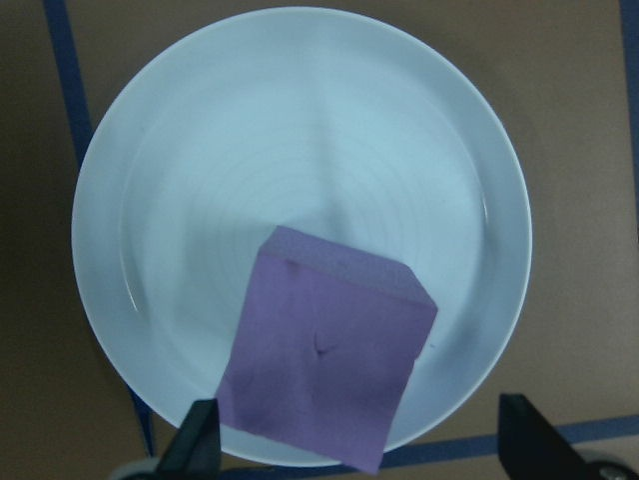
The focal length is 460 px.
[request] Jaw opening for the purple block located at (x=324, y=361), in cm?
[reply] 6.0 cm, roughly.
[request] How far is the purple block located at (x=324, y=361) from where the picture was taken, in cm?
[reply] About 15.5 cm from the camera.
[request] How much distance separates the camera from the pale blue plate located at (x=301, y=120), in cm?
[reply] I'd say 20.3 cm.
